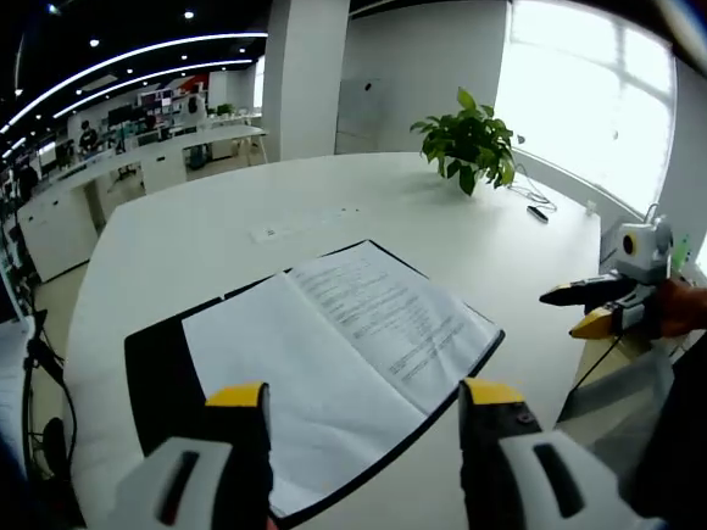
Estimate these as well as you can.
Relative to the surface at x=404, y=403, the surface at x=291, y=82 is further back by 1921 millimetres.
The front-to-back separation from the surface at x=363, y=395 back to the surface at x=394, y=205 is 442 millimetres.
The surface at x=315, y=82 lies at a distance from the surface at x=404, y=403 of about 3048 millimetres.
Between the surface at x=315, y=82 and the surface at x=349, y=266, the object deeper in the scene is the surface at x=315, y=82.
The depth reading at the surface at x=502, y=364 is 292 millimetres.
